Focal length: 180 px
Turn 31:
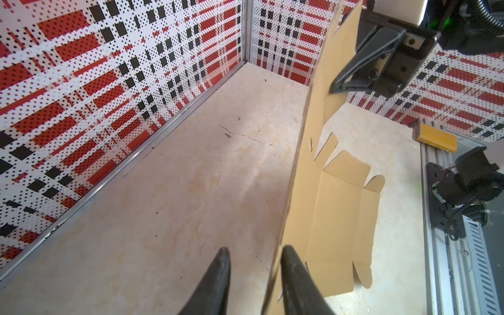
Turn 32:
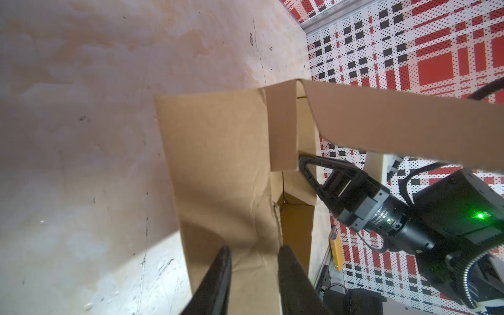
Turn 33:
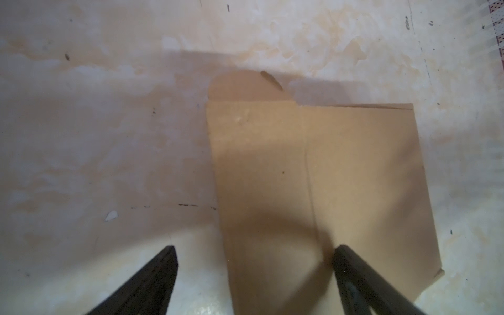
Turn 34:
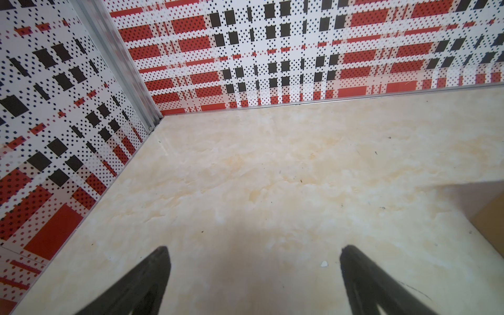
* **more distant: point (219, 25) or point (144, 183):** point (219, 25)
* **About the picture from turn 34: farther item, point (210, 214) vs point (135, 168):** point (135, 168)
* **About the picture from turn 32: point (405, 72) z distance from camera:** 54.9 cm
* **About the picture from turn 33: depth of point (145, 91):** 13.3 cm
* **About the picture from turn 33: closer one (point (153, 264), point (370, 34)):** point (153, 264)
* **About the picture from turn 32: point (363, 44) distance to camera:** 59.6 cm
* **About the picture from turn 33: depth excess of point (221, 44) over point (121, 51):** 3.0 cm
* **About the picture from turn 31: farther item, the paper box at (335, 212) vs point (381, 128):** point (381, 128)
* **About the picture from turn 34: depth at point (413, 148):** 27.5 cm
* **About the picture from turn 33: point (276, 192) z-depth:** 8.8 cm
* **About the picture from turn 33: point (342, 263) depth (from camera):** 8.7 cm
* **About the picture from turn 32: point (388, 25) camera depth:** 55.5 cm
